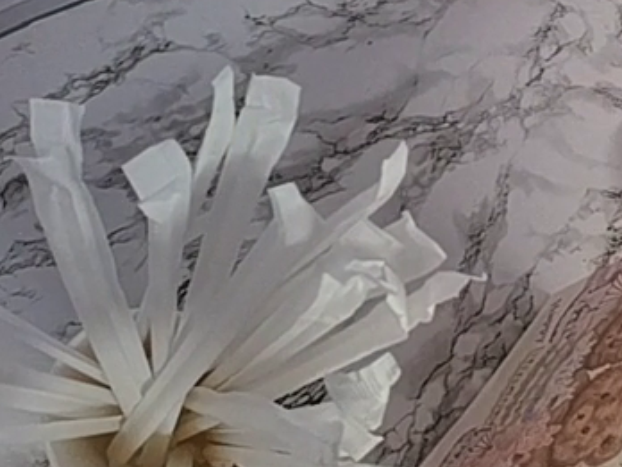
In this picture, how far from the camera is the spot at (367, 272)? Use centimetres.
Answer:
13.0 cm
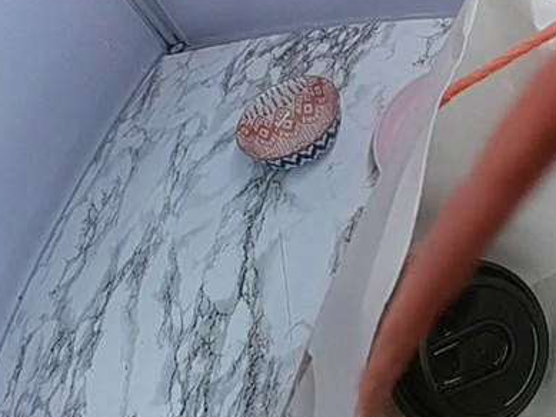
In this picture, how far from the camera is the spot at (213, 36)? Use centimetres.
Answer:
86.9 cm
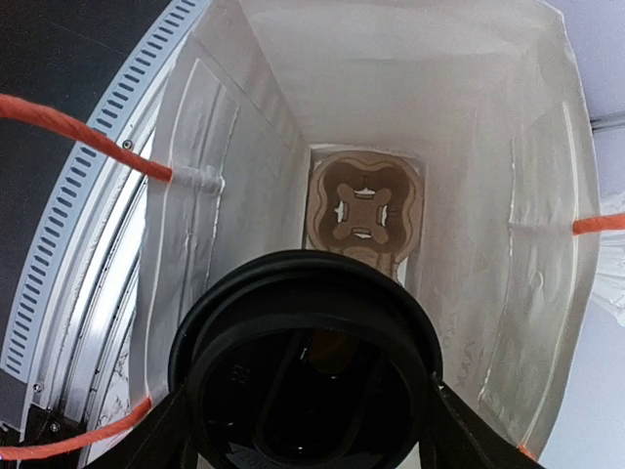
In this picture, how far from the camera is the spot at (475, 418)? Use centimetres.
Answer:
6.7 cm
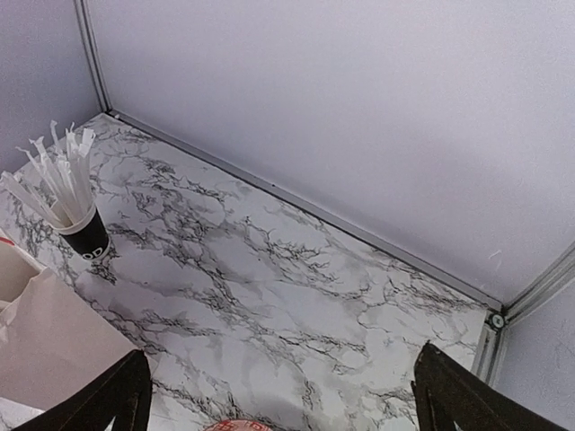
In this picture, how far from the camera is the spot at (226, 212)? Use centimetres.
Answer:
57.2 cm
